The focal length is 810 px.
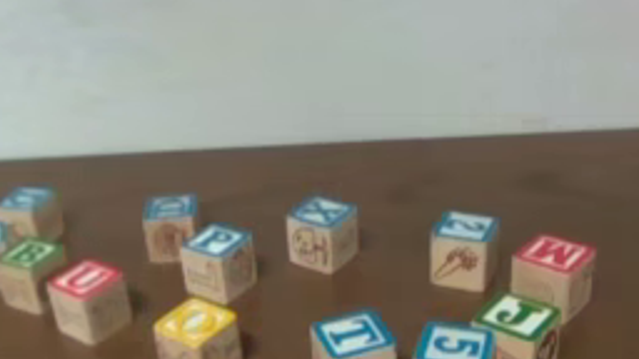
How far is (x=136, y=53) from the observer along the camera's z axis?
1.999ft

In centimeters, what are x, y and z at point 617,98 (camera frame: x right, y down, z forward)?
(21.2, -5.6, 60.9)

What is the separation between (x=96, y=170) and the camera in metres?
0.610

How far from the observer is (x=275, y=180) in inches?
22.36

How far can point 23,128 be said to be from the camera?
0.636 meters

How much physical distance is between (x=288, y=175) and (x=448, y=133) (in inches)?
5.21

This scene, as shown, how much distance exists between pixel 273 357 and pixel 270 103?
275 millimetres

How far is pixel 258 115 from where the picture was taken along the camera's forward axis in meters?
0.626

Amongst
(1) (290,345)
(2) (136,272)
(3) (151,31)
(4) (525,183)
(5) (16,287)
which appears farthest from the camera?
(3) (151,31)

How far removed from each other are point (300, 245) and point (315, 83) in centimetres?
18.9

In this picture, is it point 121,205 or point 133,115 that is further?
point 133,115

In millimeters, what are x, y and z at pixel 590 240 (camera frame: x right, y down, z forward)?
(152, 36, 469)

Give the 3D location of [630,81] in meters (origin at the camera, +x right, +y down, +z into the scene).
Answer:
(0.219, -0.068, 0.604)

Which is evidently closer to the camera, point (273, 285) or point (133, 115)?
point (273, 285)

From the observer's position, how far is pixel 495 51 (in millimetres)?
600

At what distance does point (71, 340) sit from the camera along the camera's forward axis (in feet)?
1.348

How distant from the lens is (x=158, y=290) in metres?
0.451

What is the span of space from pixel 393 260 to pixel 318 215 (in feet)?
0.166

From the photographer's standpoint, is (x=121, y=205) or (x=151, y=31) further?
(x=151, y=31)

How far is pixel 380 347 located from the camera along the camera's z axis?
1.126 feet

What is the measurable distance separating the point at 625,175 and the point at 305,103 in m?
0.229

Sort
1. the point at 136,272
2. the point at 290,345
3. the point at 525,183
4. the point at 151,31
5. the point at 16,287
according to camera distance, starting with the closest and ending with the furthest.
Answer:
1. the point at 290,345
2. the point at 16,287
3. the point at 136,272
4. the point at 525,183
5. the point at 151,31

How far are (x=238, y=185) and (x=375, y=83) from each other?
130 millimetres
